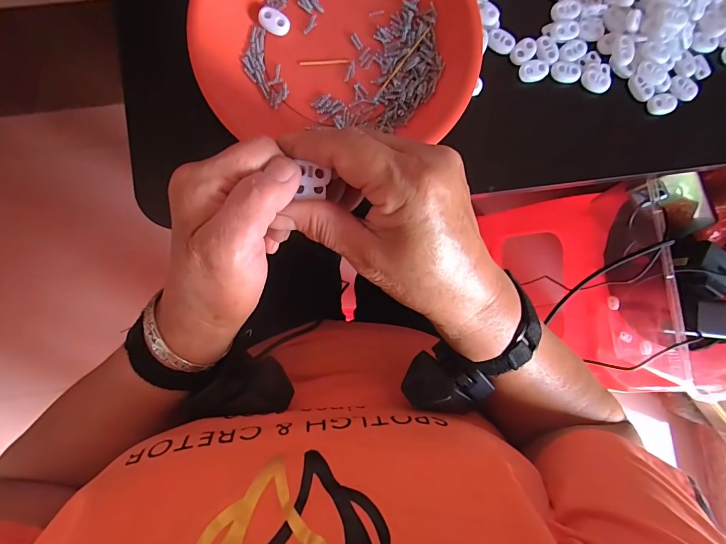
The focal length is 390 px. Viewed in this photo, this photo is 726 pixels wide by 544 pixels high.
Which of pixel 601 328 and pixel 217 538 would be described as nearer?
pixel 217 538

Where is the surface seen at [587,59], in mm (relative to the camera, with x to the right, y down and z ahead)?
(174, -165, 300)

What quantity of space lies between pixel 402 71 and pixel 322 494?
276 millimetres

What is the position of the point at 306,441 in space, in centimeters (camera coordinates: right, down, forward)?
(-2.9, 8.8, 20.0)

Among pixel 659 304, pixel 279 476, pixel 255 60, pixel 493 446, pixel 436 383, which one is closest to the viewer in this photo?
pixel 279 476

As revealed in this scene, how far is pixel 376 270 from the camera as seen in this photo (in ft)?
0.64

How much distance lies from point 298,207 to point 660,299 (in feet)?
1.60

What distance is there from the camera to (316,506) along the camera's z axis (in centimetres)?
17.0

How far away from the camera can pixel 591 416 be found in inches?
10.79

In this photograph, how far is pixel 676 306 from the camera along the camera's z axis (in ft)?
1.47

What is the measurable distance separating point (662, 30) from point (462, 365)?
0.29 metres

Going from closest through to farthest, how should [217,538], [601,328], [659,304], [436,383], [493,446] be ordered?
1. [217,538]
2. [493,446]
3. [436,383]
4. [659,304]
5. [601,328]

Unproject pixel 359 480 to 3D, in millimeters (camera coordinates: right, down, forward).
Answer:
(-2, 97, 180)

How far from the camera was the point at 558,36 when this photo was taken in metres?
0.29

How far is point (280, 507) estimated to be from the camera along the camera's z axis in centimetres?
17.0

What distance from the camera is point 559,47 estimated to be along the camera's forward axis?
0.969 feet

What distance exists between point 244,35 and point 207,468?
281 mm

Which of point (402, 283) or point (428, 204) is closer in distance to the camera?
point (428, 204)

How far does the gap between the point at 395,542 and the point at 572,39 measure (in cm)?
35.3

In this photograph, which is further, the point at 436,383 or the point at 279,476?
the point at 436,383

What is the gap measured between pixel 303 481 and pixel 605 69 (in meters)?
0.35

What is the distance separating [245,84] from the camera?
27.5cm

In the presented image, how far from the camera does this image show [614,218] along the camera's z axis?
0.57 meters
